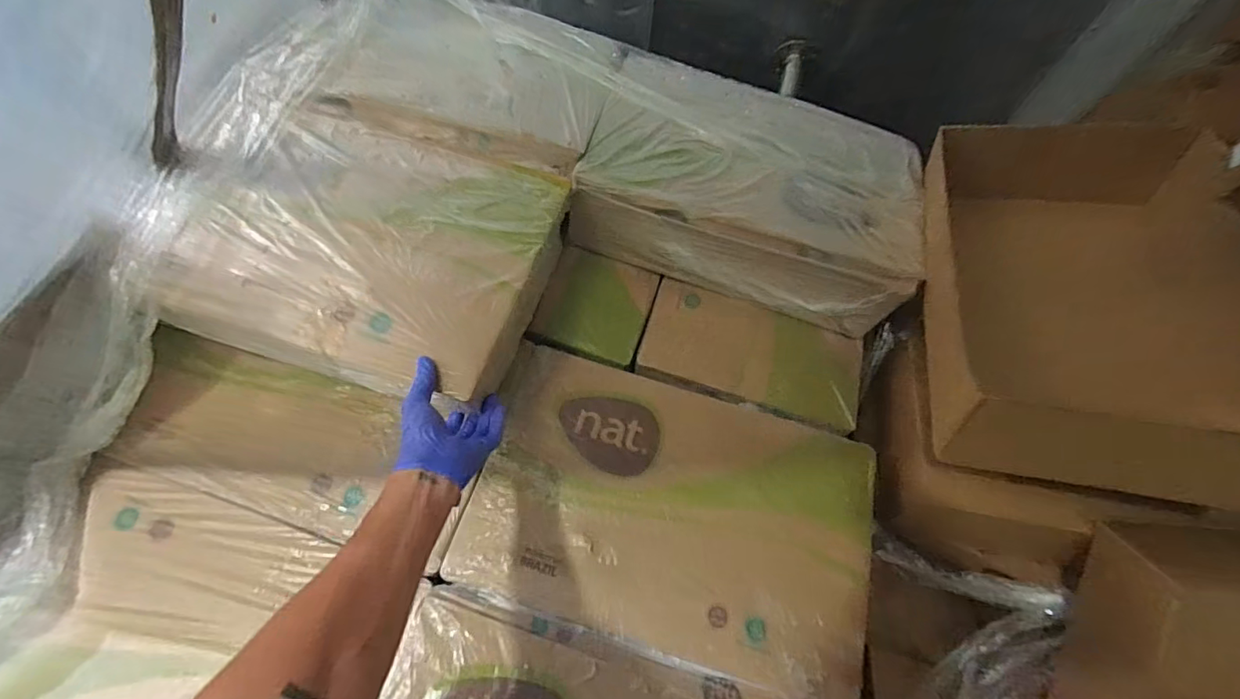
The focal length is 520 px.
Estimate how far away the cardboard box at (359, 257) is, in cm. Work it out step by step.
Edge pixels: (180, 183), (546, 283)
Actual size ≈ 48.3 cm
Apparent size = √((546 - 180)² + (283 - 183)²) = 379 px
Distance = focal length · actual size / apparent size = 520 · 48.3 / 379 = 66.3 cm
